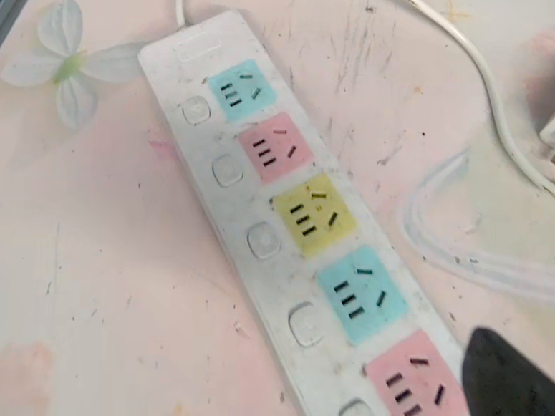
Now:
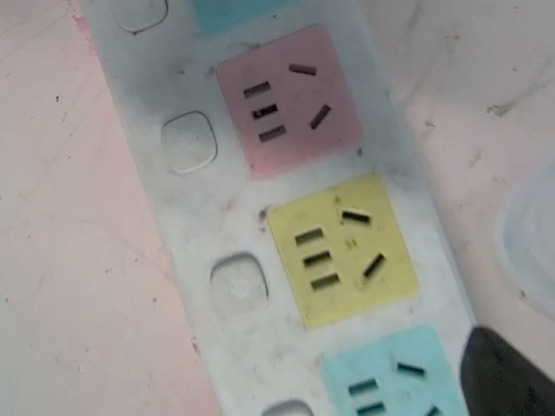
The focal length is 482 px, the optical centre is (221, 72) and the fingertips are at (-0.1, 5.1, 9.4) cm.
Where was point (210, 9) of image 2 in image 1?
[231, 111]
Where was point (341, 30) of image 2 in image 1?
[294, 113]
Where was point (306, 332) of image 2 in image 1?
[304, 260]
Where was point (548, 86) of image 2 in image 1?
[402, 148]
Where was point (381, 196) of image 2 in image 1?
[328, 183]
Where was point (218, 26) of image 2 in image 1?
[236, 117]
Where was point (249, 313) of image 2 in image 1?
[272, 253]
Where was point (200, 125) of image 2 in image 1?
[232, 161]
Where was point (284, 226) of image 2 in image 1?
[283, 205]
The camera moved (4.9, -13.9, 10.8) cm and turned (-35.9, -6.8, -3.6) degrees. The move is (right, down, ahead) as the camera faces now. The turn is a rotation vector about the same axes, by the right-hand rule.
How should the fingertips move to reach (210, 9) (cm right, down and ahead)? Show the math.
Same point in image 1: (231, 111)
Lens distortion: small
Without the rotation = (231, 111) rotated by (35.9, 6.8, 3.6) degrees = (305, -220)
Disparity in y = -220 − 9 = -229 px
Pixels from centre = -220 − 72 = -292 px
Depth = (focal length × move down − pixels from centre × move ahead) ÷ disparity = (482 × (-13.9) − (-292) × 10.8) ÷ (-229) = (-6699.8 − (-3153.6)) ÷ (-229) = -3546.2 ÷ (-229) = 15.5 cm
Right of the camera = (x − centre x) × depth ÷ focal length = (210 − 221) × 15.5 ÷ 482 = -0.4 cm
Down from the camera = (y − centre y) × depth ÷ focal length = (9 − 72) × 15.5 ÷ 482 = -2.0 cm
From the fingertips = (right, down, depth) − fingertips = (-0.4, -2.0, 15.5) − (-0.1, 5.1, 9.4) = (-0.3, -7.1, 6.1) cm
Would closing now pinch that exact spot? no
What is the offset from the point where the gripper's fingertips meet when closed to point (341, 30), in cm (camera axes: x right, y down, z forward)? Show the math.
Same point in image 1: (294, 113)
Lens distortion: small
Without the rotation = (294, 113) rotated by (35.9, 6.8, 3.6) degrees = (381, -214)
Disparity in y = -214 − 30 = -244 px
Pixels from centre = -214 − 72 = -286 px
Depth = (focal length × move down − pixels from centre × move ahead) ÷ disparity = (482 × (-13.9) − (-286) × 10.8) ÷ (-244) = (-6699.8 − (-3088.8)) ÷ (-244) = -3611 ÷ (-244) = 14.8 cm
Right of the camera = (x − centre x) × depth ÷ focal length = (341 − 221) × 14.8 ÷ 482 = 3.7 cm
Down from the camera = (y − centre y) × depth ÷ focal length = (30 − 72) × 14.8 ÷ 482 = -1.3 cm
From the fingertips = (right, down, depth) − fingertips = (3.7, -1.3, 14.8) − (-0.1, 5.1, 9.4) = (3.8, -6.4, 5.4) cm
Would closing now pinch that exact spot? no
